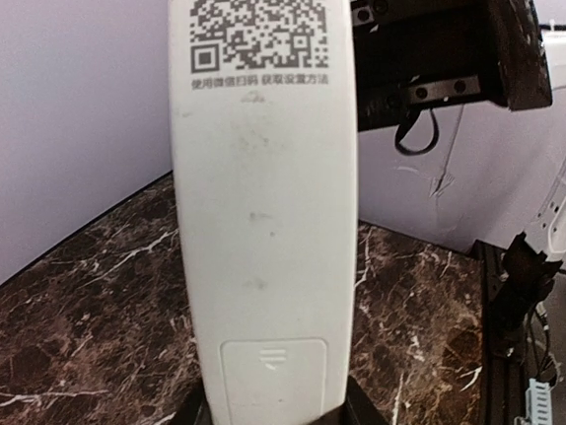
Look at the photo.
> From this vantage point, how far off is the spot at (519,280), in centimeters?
40.8 cm
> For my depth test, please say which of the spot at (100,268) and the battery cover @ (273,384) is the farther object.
the spot at (100,268)
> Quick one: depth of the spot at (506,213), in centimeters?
61.0 cm
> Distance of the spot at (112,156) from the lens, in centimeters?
62.8 cm
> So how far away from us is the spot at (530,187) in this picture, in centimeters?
56.4 cm
